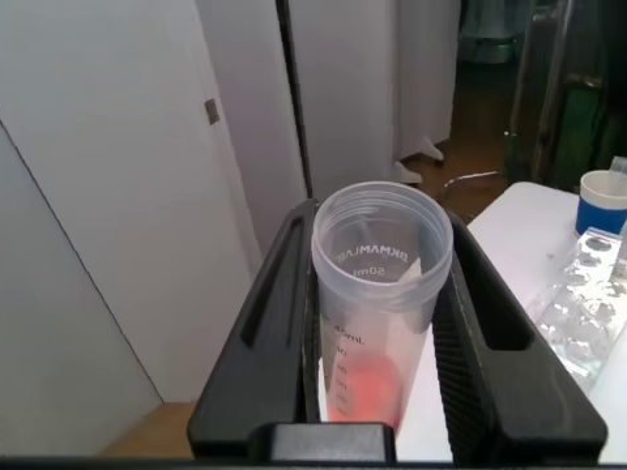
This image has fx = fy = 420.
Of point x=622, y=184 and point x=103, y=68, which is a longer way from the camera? Point x=103, y=68
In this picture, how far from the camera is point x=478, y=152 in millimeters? 2340 mm
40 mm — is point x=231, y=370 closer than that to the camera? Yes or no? No
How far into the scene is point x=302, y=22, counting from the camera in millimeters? 1376 mm
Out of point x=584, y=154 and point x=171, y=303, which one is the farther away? Point x=584, y=154
